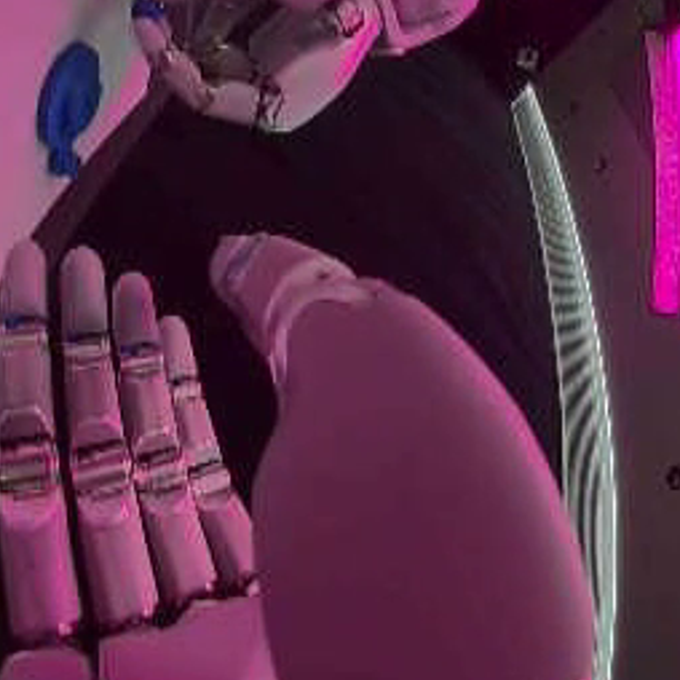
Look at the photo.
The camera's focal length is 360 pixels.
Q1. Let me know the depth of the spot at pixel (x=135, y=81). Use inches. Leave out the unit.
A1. 11.2

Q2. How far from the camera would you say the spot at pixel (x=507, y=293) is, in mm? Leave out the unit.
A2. 1766

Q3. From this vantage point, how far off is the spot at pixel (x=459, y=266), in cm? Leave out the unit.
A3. 156.2

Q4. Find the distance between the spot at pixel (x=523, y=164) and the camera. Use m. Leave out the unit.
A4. 2.501

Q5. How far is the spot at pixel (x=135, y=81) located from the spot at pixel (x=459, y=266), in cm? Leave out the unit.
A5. 146.8

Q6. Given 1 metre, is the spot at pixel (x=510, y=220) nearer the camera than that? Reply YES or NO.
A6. NO

